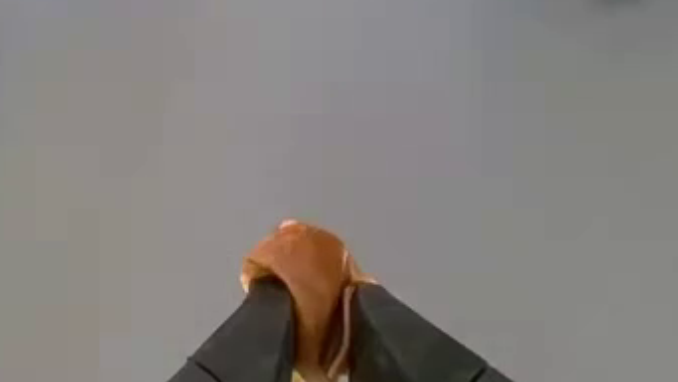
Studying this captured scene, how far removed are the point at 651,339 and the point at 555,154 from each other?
0.102m

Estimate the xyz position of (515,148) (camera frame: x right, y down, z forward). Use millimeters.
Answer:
(92, -23, 353)

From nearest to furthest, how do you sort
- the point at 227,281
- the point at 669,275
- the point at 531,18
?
the point at 227,281 → the point at 669,275 → the point at 531,18

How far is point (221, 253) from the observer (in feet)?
1.032

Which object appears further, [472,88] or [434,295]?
[472,88]

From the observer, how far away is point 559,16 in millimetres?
383

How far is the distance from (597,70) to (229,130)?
0.678 ft

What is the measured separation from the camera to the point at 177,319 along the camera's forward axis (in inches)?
11.87

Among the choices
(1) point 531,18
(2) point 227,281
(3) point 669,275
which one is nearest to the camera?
(2) point 227,281

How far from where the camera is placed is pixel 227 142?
333mm

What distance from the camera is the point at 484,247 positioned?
0.333m

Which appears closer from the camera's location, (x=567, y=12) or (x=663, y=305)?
(x=663, y=305)

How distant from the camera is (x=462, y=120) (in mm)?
354

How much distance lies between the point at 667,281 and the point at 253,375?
0.321 m

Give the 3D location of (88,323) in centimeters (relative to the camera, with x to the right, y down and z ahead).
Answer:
(-12.0, 6.3, 29.5)

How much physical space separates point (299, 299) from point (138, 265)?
229 millimetres

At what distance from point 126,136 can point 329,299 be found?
0.839 feet

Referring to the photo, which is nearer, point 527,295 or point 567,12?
point 527,295

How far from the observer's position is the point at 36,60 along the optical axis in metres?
0.334

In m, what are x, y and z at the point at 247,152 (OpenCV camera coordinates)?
(-0.048, -0.020, 0.333)

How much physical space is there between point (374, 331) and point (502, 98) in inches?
11.70

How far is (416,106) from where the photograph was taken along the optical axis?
0.353m

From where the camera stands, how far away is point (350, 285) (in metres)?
0.103
